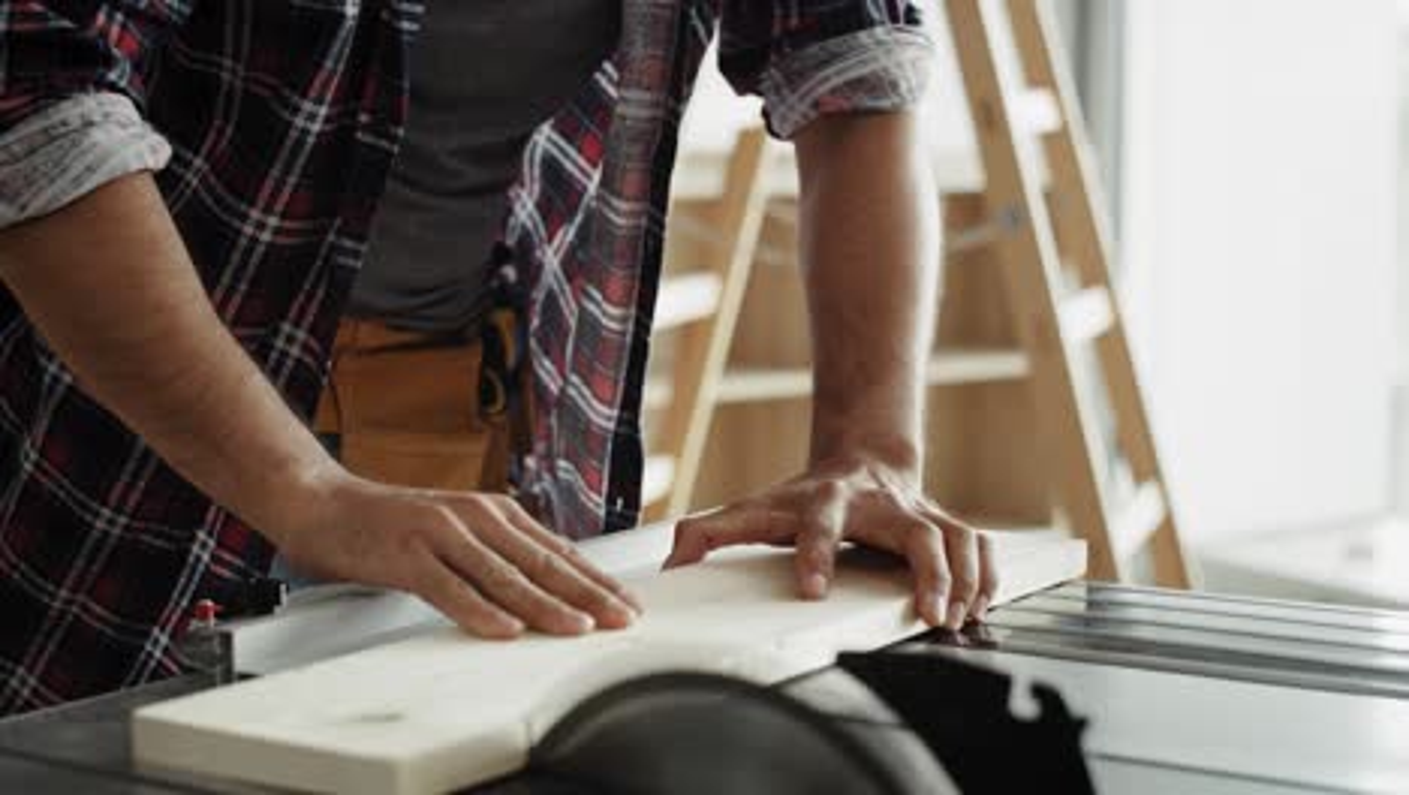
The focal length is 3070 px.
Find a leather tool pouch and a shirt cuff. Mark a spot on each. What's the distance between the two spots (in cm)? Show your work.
Leather tool pouch: at (413, 411), depth ~ 186.4 cm
Shirt cuff: at (847, 76), depth ~ 177.4 cm
Difference across the image ~ 32.3 cm
Depth difference = 186.4 - 177.4 = 9.0 cm
Straight-line distance = sqrt(difference across the image**2 + depth difference**2) = sqrt(32.3**2 + 9.0**2) = 33.5 cm
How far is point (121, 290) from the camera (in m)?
1.454
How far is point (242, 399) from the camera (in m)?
1.467
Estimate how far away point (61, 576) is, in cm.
168.0
